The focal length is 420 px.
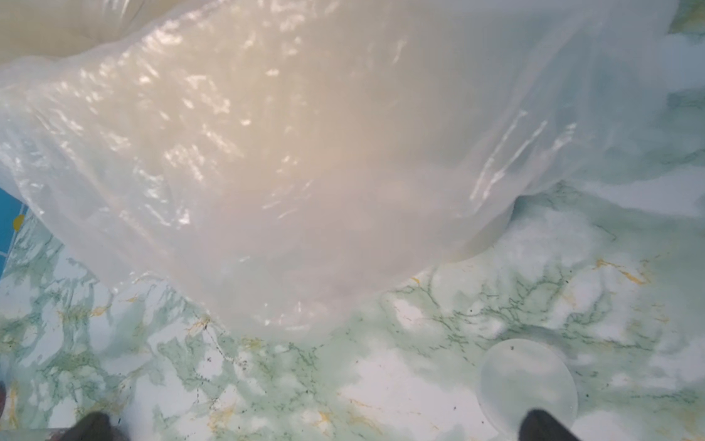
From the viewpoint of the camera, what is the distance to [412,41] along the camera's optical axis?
87mm

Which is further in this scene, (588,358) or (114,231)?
(588,358)

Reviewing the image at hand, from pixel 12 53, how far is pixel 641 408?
14.09 inches

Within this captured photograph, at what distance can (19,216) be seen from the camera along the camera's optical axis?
25.53 inches

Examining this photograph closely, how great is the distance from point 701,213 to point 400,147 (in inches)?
10.06

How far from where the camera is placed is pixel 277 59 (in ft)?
0.272

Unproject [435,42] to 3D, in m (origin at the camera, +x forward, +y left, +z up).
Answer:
(0.089, -0.017, 0.035)

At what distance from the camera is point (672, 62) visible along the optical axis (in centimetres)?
30.2

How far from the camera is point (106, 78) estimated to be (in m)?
0.090

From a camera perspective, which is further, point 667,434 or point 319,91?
point 667,434

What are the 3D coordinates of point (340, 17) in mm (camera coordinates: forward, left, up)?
(80, 3, 37)

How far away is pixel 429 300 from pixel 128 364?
308 millimetres

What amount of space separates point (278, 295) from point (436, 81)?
7.4 centimetres

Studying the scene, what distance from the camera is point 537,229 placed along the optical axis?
0.993 feet

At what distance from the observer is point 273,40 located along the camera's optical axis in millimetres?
80

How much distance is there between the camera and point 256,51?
81 millimetres

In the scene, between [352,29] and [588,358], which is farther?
[588,358]
